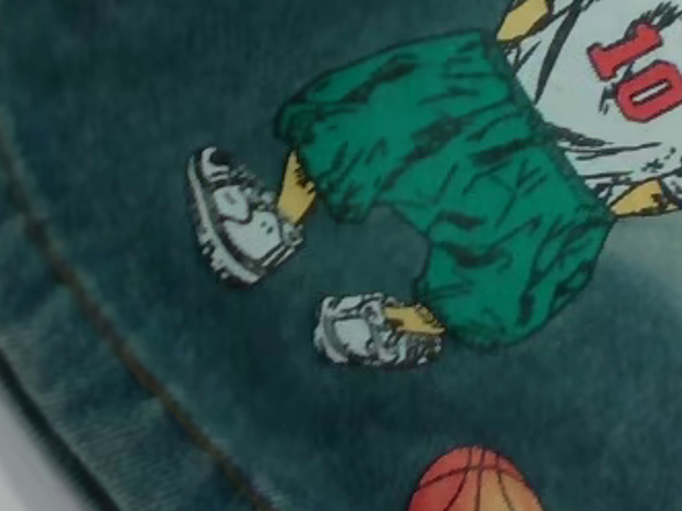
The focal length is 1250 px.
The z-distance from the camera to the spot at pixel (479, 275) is 22.8 centimeters.
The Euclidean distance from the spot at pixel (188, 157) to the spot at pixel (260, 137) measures 1.5 centimeters.
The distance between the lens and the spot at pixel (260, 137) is 21.5 centimeters.
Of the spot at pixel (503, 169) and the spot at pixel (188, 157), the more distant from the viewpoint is the spot at pixel (503, 169).
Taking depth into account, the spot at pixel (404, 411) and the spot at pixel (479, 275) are 3.1 centimeters apart.
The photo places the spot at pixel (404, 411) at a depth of 21.2 centimeters.
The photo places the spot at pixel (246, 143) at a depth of 21.3 centimeters.
